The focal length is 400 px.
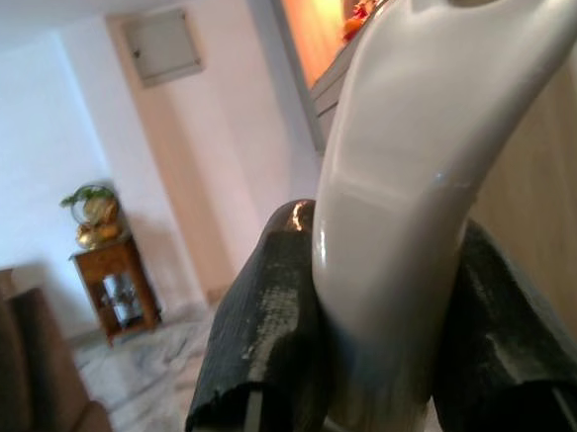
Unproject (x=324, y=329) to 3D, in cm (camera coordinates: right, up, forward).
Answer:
(0.6, -1.8, 6.4)

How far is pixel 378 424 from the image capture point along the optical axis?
0.225ft

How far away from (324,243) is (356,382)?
2.4 cm

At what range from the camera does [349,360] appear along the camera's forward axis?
6.4 cm

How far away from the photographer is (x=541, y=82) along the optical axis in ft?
0.21

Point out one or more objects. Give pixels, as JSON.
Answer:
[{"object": "small wooden side table", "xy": [117, 283]}]

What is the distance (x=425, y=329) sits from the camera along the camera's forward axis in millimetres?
61

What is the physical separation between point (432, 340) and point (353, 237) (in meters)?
0.02

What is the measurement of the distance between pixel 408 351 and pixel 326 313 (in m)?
0.01

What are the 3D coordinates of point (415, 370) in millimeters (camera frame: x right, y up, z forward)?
(20, -24, 64)

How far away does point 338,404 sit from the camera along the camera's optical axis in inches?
2.68

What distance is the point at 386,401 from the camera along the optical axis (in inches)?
2.62

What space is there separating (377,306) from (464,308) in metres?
0.01

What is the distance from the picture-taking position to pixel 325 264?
0.201 feet

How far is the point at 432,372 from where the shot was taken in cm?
6.5
